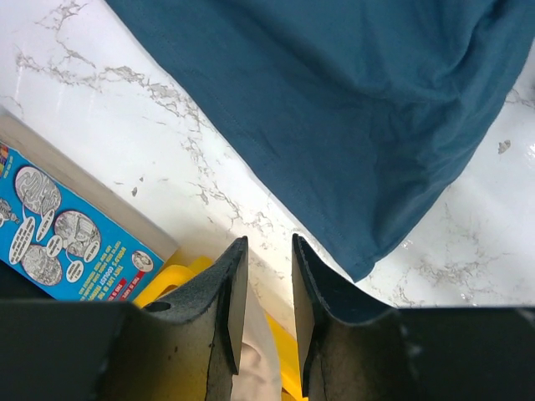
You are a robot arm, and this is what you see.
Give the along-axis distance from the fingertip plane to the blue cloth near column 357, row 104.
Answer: around 130 mm
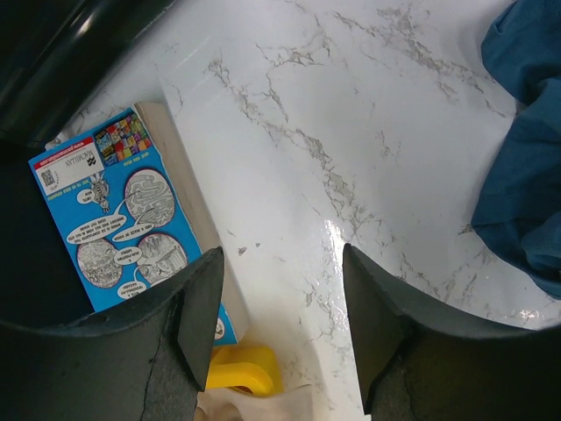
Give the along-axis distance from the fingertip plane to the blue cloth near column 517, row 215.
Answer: around 61 mm
